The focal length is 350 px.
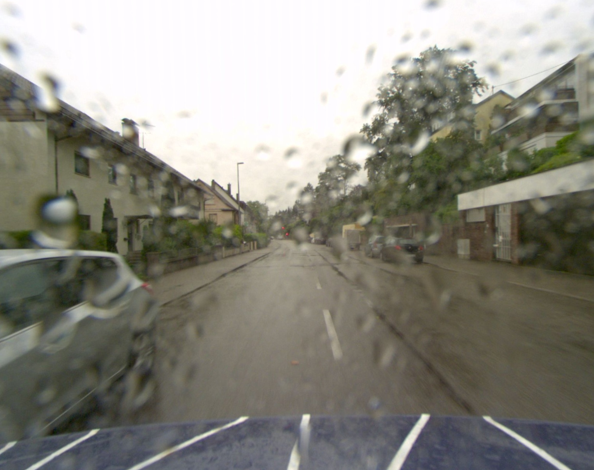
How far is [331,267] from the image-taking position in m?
17.5

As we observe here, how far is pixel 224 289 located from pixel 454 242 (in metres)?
15.1

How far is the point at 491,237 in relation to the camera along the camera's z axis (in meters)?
16.7

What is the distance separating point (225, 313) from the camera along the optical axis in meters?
7.78

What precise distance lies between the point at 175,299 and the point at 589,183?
1322cm

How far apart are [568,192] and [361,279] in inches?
297

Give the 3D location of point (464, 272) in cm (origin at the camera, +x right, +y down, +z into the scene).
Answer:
(724, 162, 1499)

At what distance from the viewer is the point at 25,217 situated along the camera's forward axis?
1418 centimetres

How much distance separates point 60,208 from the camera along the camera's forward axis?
1505 centimetres

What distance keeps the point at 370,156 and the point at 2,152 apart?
52.3 meters

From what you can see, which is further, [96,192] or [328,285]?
[96,192]

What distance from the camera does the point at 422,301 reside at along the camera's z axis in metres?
8.25

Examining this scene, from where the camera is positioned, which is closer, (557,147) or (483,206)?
(483,206)

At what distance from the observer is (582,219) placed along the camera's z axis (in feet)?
37.0

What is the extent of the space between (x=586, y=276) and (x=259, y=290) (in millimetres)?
10530

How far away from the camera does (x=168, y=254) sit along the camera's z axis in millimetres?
17731

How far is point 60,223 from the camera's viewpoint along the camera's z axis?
49.4 feet

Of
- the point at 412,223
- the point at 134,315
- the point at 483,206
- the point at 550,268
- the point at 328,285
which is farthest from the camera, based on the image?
the point at 412,223

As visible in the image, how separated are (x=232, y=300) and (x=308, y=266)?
9531 mm

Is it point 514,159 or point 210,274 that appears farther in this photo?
point 514,159

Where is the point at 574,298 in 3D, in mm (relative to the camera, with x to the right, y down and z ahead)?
(7109, 1610, 8780)

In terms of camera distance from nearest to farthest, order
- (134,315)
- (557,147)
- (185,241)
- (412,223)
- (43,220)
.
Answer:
(134,315) < (43,220) < (185,241) < (557,147) < (412,223)

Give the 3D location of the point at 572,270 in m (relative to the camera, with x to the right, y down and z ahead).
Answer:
(9.36, 1.21, 11.64)
